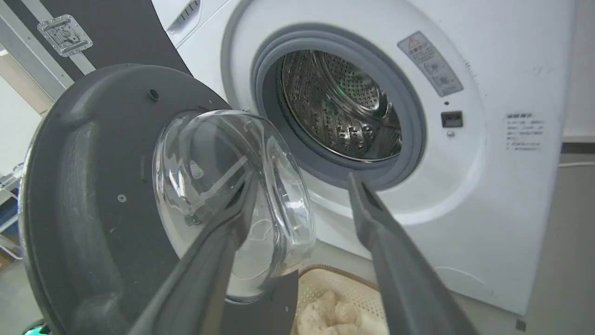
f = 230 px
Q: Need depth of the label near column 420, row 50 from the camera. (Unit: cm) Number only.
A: 24.9
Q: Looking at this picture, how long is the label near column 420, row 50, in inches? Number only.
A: 3.2
